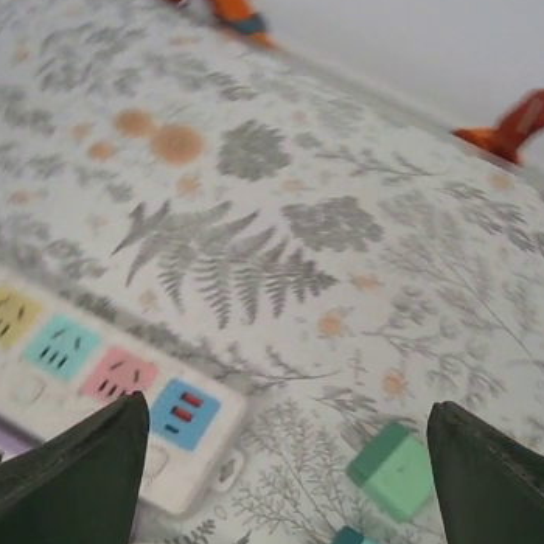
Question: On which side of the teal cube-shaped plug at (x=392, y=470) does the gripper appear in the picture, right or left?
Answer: Left

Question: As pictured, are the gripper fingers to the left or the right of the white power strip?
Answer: Right

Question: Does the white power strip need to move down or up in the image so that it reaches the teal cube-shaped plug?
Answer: Down

